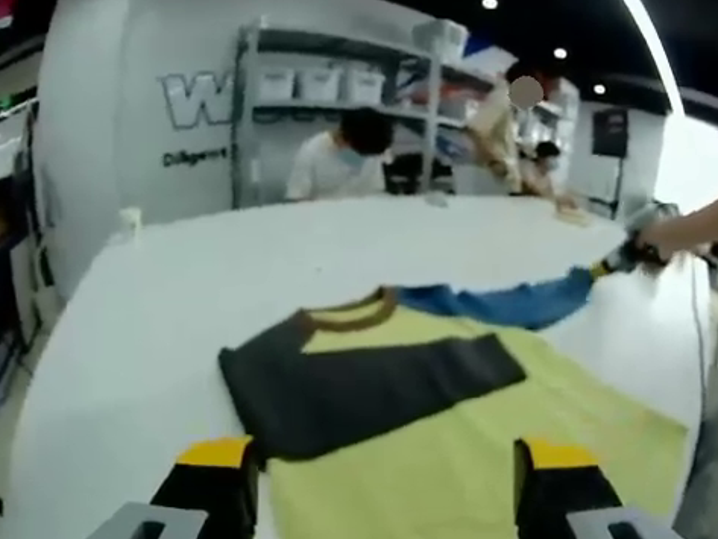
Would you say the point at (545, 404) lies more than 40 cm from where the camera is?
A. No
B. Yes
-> A
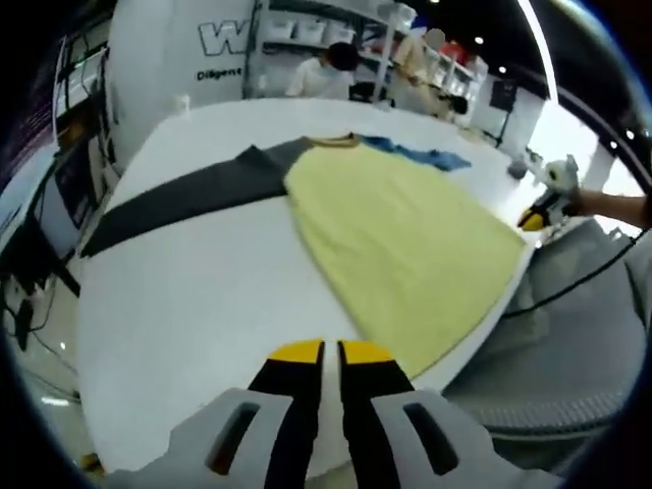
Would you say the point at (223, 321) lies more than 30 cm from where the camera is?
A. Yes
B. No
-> B
